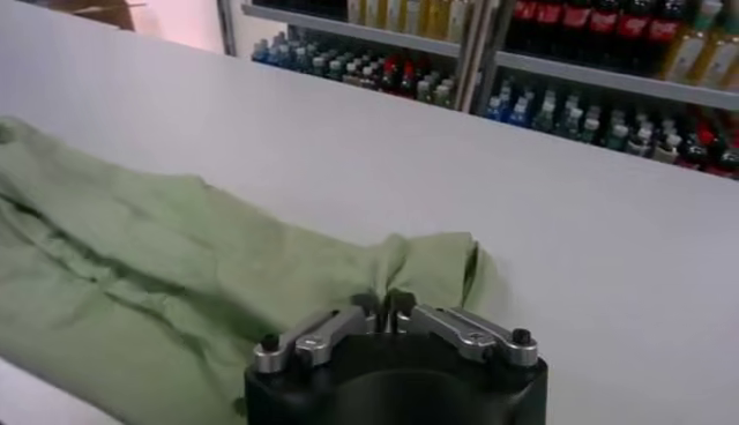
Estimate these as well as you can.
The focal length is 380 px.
**Question:** Checking: how far is the spot at (628,147) from my camera right now? Use inches. Number only.
**Answer:** 44.6

**Question:** depth from camera for the spot at (471,82)
Use inches. Number only.
**Answer:** 46.2

**Question:** The spot at (223,222) and the spot at (597,66): which is further from the camera?
**Answer:** spot at (597,66)

**Question:** Depth-wise, the spot at (714,185) or the spot at (566,133): which comes first?
**Answer:** spot at (714,185)

